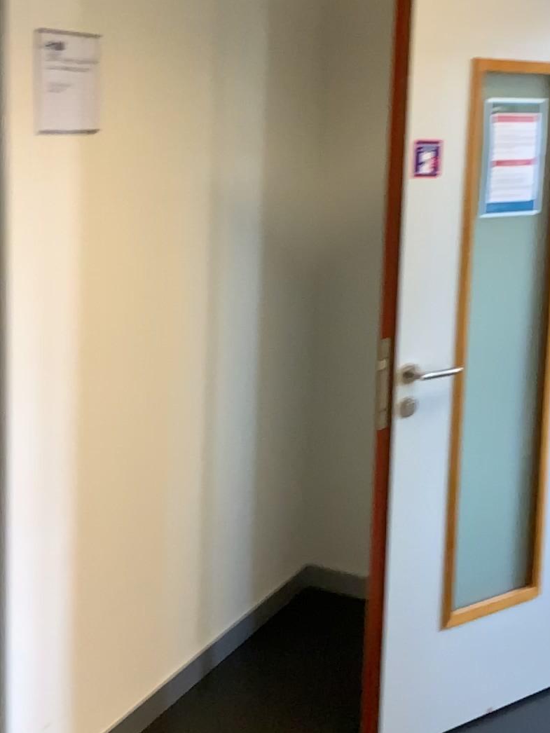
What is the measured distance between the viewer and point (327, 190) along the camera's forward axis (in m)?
3.65

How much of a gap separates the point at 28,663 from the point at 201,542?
0.79 metres

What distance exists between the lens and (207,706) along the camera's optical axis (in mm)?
3183

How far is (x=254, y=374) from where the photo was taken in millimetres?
3462

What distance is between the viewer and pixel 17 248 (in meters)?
2.36

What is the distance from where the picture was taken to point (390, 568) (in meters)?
2.88

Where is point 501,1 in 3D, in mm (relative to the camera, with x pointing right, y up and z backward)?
(561, 902, -2706)

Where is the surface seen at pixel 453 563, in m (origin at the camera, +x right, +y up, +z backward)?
(0.48, -0.53, -3.09)

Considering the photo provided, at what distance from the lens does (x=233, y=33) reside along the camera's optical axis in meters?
3.06

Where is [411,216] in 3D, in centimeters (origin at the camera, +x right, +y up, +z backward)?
(33, 36, -265)

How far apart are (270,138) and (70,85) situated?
1.02 m

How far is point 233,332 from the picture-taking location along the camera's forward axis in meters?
3.30

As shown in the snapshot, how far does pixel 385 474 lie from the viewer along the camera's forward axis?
2.84 metres

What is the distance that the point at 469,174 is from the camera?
279 cm
